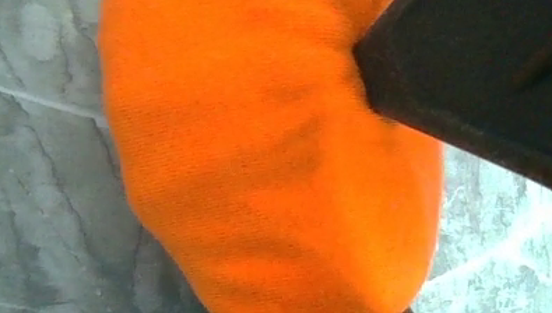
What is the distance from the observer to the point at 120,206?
0.133 meters

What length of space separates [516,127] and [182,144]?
2.06 inches

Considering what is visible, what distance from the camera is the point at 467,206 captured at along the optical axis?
19.2 cm

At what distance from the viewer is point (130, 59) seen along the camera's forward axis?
4.06 inches

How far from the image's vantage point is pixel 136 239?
135 millimetres

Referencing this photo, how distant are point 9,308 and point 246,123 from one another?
65 mm

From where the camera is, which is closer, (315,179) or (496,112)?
(496,112)

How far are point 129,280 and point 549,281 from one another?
163mm

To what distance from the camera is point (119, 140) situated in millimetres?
108

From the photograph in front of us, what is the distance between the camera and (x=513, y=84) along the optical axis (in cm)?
7.5

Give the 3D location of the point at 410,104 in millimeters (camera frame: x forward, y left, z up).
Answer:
(90, -20, 8)

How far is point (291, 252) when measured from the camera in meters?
0.100

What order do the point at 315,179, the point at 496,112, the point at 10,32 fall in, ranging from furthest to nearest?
the point at 10,32 → the point at 315,179 → the point at 496,112

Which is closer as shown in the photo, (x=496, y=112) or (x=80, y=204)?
(x=496, y=112)

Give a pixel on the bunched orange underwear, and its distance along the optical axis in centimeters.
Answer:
(273, 158), 9.7 centimeters

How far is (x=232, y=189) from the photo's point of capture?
3.93 inches

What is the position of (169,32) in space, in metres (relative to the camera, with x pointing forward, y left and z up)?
(0.100, 0.016, 0.019)
